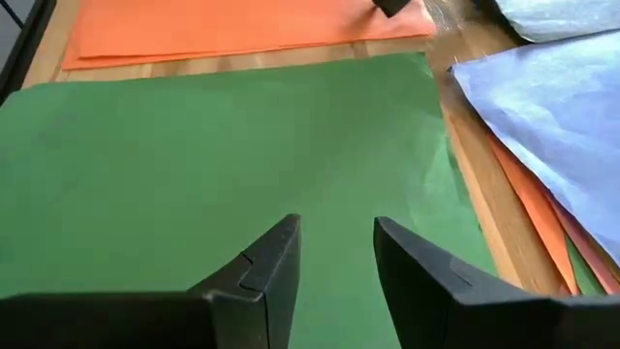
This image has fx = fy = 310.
Alignment to the orange sheet seen at (130, 32), two components please: lateral and vertical. Roughly is fine.
Answer:
Left by 0.17 m and up by 0.08 m.
how far forward must the claw go to be level with the blue sheet seen at (541, 88)
Roughly is fine.
Answer:
0.15 m.
How far must the fingertips go to be at the green sheet seen at (158, 166)? Roughly is fine.
Answer:
0.15 m.
For a straight-on approach to the blue sheet seen at (541, 88), what lateral and vertical repositioning does the gripper need first? Roughly is fine.
Answer:
Right by 0.17 m and up by 0.03 m.
Is the orange sheet seen at (130, 32) beyond where the jaws end up after a 0.45 m advance along their pointing direction?
Answer:
No.
